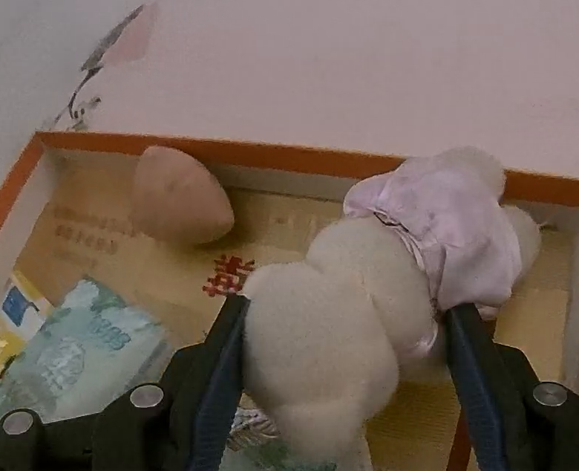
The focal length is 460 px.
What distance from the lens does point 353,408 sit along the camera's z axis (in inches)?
4.04

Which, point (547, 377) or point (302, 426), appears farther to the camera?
point (547, 377)

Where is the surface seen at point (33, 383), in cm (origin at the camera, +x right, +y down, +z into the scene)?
(-8.8, 5.1, 13.2)

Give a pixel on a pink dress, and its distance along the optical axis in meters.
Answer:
(443,229), 0.112 meters

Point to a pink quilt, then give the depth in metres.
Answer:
[473,14], 0.234 metres

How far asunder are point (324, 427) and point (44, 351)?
101 millimetres

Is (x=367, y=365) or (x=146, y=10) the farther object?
(x=146, y=10)

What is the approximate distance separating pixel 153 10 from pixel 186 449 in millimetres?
385

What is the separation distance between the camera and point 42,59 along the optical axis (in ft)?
1.118

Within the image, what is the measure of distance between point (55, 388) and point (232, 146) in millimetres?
116

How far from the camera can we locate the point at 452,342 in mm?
110

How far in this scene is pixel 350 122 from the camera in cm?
21.9

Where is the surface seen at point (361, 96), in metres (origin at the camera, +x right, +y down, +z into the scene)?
(0.036, -0.071, 0.226)

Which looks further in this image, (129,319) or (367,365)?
(129,319)

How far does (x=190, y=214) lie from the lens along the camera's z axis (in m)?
0.182

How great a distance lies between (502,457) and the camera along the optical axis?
0.066 m

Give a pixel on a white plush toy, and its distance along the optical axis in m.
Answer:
[332, 333], 0.103 m

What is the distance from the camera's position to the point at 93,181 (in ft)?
0.823

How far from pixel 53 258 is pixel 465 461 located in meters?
0.222

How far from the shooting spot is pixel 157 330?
13.7cm
